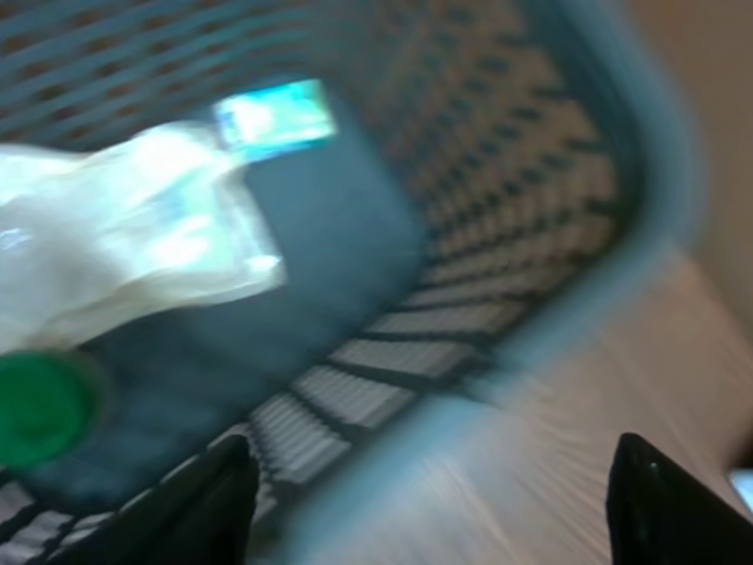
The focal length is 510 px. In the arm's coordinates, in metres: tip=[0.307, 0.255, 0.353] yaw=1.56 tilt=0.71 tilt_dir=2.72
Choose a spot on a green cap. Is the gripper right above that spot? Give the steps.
Green cap: at (29, 397)
Spot straight below the gripper: (275, 398)
Offset right in the picture ≈ -0.143 m
Offset up in the picture ≈ 0.002 m
Picture right, in the arm's axes = (cos(yaw), sin(yaw)) = (cos(1.56), sin(1.56)) = (0.011, 1.000)
Picture up, in the arm's axes = (-sin(yaw), cos(yaw)) = (-1.000, 0.011)
Move = offset right * picture right + offset up * picture up = -0.143 * (0.011, 1.000) + 0.002 * (-1.000, 0.011) = (-0.004, -0.143) m
New position = tip + move = (0.307, 0.255) + (-0.004, -0.143) = (0.303, 0.112) m
Distance to move = sqrt((-0.004)^2 + (-0.143)^2) = 0.143 m
Lined up (within 0.02 m)? 0.143 >= 0.02, so no
